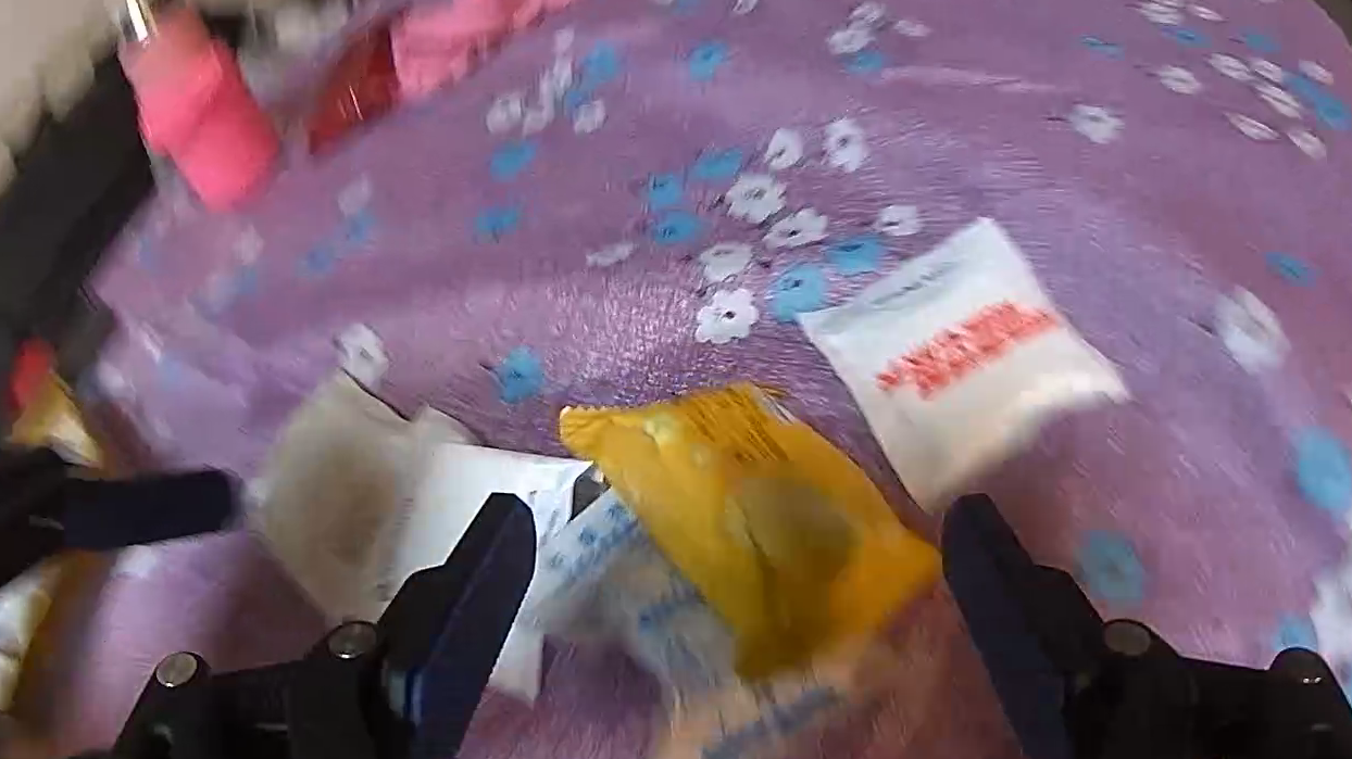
Input: What's the yellow packet at <763, 515>'s width?
Options: 1.7 inches | 0.4 inches | 0.8 inches
Output: 1.7 inches
Input: Determine whether the yellow packet at <763, 515> or the pink bottle at <201, 118> is closer to the camera.
Options: the yellow packet | the pink bottle
Output: the yellow packet
Input: Please compute the straight-line distance between the pink bottle at <201, 118> and the yellow packet at <763, 515>.
Options: 9.5 inches | 17.7 inches
Output: 17.7 inches
